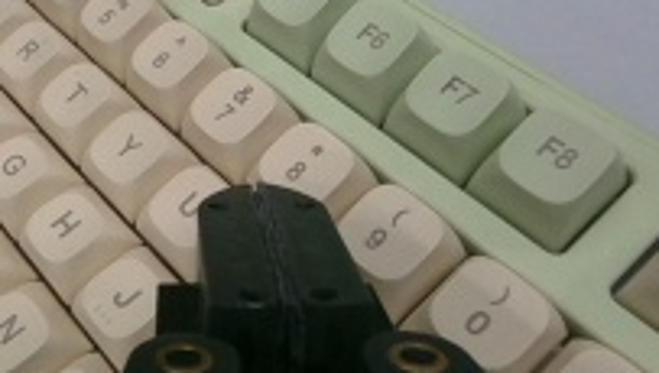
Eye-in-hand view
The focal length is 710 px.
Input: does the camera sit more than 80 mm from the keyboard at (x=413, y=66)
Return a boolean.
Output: True
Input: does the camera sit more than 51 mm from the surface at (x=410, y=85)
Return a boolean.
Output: True
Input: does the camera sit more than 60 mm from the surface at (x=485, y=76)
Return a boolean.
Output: True
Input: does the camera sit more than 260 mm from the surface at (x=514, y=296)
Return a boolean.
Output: False
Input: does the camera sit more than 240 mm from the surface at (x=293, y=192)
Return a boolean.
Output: False
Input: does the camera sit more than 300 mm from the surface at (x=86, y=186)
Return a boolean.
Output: False
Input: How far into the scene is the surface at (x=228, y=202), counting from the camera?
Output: Its depth is about 97 mm.
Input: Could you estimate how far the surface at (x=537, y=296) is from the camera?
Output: The surface at (x=537, y=296) sits about 107 mm away.
